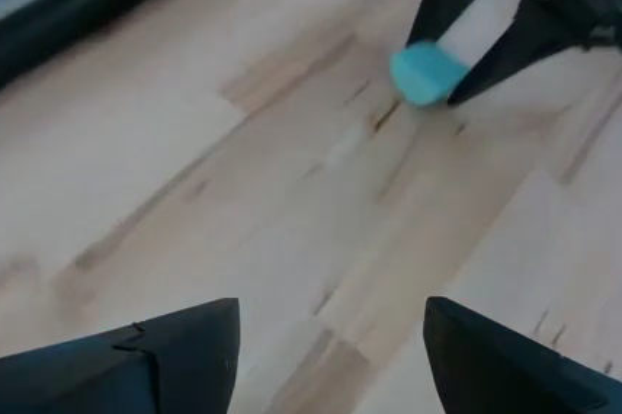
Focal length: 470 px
Give your best guess for how wide the cube is. It measures about 3.5 cm.
Estimate the camera's range to the cube. Somewhere near 24.6 cm.
